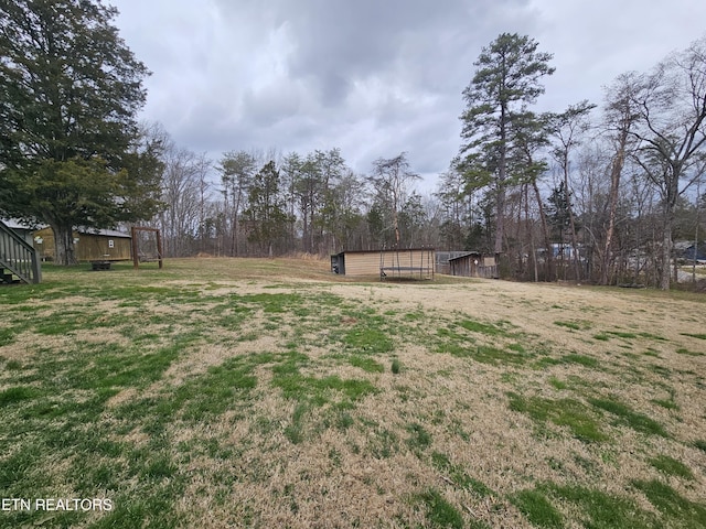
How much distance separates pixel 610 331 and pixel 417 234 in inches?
1132

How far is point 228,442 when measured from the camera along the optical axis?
201 centimetres

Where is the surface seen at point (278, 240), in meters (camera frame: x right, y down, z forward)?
(-8.55, -2.72, 31.78)

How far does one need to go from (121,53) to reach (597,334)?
2081 cm

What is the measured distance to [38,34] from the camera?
1176 centimetres

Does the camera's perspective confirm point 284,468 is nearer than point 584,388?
Yes

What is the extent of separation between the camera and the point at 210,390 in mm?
2668

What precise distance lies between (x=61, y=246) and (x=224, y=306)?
46.1ft

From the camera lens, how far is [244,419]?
228 cm

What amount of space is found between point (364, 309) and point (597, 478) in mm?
4903

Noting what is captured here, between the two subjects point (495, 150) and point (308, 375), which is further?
point (495, 150)

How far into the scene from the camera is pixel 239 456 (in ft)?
6.16

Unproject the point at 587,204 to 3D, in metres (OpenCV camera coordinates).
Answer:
(18.01, -4.62, 21.28)

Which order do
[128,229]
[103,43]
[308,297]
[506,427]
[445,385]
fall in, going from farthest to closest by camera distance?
[128,229] > [103,43] > [308,297] > [445,385] > [506,427]

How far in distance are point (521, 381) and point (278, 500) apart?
2.93m

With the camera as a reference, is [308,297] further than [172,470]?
Yes

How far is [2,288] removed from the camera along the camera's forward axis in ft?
20.0

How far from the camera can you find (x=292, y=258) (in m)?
27.9

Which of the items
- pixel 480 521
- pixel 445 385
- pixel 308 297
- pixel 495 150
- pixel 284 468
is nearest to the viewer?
pixel 480 521

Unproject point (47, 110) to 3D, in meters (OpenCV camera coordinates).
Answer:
(-12.67, -6.39, 11.50)

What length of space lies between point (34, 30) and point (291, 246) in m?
23.5

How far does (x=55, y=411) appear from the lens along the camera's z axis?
2.21 meters

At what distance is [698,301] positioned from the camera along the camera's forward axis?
9969mm
